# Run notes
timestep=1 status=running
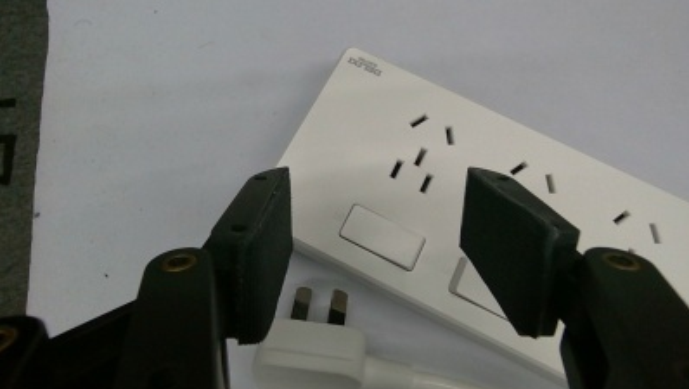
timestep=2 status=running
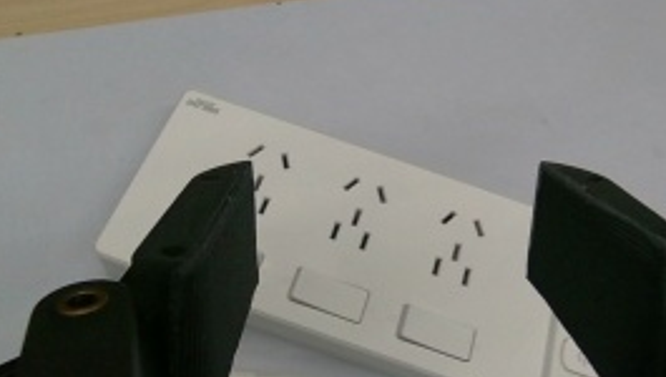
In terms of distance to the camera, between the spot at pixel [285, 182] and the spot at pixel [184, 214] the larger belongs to the spot at pixel [285, 182].
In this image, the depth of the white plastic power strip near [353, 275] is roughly 0.21 meters.
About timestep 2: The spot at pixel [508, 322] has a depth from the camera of 0.21 meters.
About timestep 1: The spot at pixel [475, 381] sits 0.15 meters from the camera.
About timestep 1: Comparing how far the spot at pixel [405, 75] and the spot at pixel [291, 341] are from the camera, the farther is the spot at pixel [405, 75].
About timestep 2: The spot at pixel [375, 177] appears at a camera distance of 0.24 meters.
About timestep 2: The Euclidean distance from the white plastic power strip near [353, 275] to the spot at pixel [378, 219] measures 0.03 meters.
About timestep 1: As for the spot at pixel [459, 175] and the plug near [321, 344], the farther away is the spot at pixel [459, 175].
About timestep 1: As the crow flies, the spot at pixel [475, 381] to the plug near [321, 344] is 0.07 meters.
